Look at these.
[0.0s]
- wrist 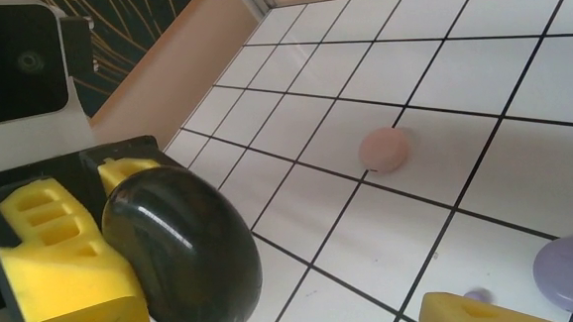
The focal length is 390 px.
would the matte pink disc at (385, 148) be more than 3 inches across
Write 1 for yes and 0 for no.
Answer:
0
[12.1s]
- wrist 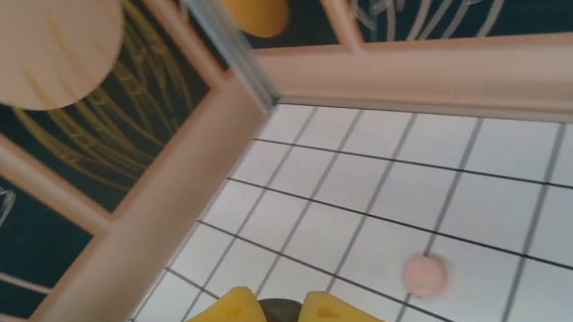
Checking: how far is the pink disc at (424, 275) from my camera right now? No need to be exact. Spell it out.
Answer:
eighteen inches
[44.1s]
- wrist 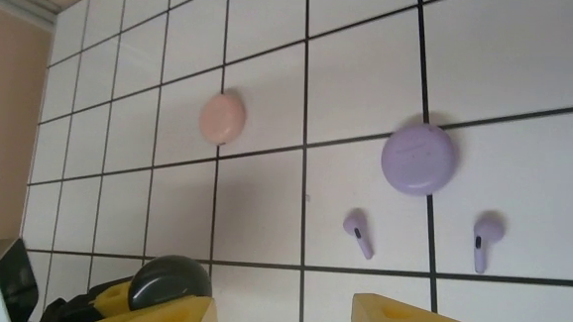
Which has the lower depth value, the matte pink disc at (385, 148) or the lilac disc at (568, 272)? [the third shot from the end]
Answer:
the lilac disc
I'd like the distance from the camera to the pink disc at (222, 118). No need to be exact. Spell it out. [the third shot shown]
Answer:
fifteen inches
